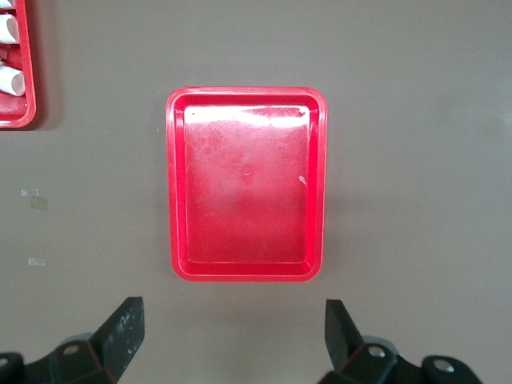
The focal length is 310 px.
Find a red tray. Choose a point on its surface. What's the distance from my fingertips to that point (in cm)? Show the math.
Where the fingertips would meet: pixel (237, 306), depth ≈ 16.4 cm
Red tray: pixel (246, 147), depth ≈ 54.1 cm
Forward = object depth − fingertip depth = 54.1 − 16.4 = 37.7 cm
Right of the fingertips ≈ -1.0 cm
Down from the fingertips ≈ -13.9 cm
Total distance = √(forward² + right² + down²) = √(37.7² + (-1.0)² + (-13.9)²) = 40.2 cm
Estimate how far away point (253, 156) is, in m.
0.543
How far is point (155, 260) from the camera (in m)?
0.576
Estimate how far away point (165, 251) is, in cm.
57.3
